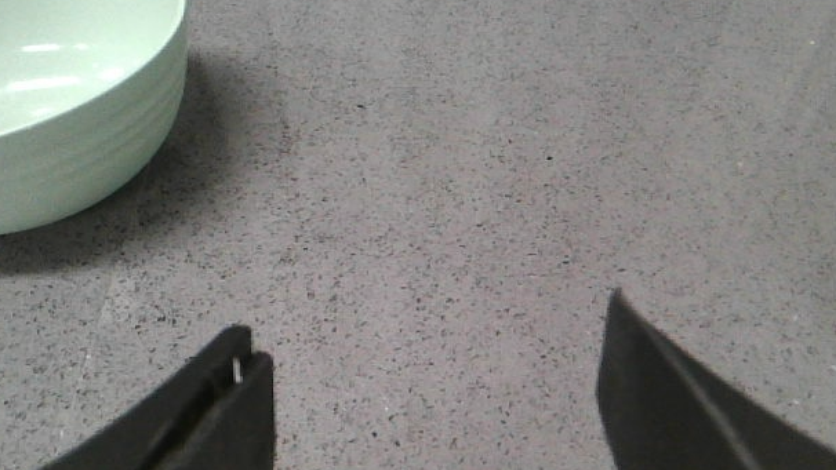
**Question:** How much space is there between your fingertips and the green bowl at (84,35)? (in centimeters) Leave out the unit.
**Answer:** 38.7

